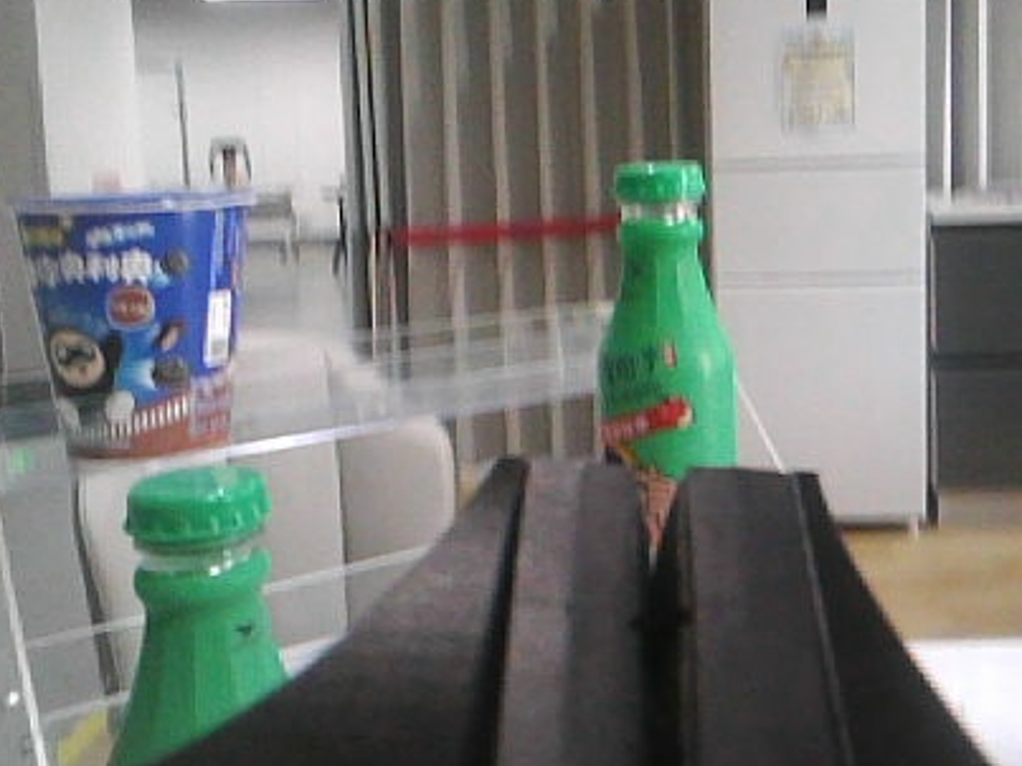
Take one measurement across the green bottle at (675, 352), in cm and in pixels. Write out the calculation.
Real span ~ 6.1 cm
Opposite edges: (602, 356), (731, 349)
Apparent span = sqrt((731 - 602)**2 + (356 - 349)**2) = 129 px
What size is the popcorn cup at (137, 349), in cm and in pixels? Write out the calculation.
Real span ~ 10.4 cm
Opposite edges: (132, 195), (142, 454)
Apparent span = sqrt((142 - 132)**2 + (454 - 195)**2) = 259 px
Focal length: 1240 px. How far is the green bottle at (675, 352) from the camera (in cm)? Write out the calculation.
Distance = focal length * real span / apparent span = 1240 * 6.1 / 129 = 58.6 cm
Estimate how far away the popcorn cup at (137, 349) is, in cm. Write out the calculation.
Distance = focal length * real span / apparent span = 1240 * 10.4 / 259 = 49.8 cm
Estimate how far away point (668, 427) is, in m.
0.563
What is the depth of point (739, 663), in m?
0.084
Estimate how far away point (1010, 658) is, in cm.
95.1
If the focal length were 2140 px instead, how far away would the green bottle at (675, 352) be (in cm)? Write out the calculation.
Distance = focal length * real span / apparent span = 2140 * 6.1 / 129 = 101.2 cm
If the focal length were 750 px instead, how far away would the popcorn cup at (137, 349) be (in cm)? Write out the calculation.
Distance = focal length * real span / apparent span = 750 * 10.4 / 259 = 30.1 cm
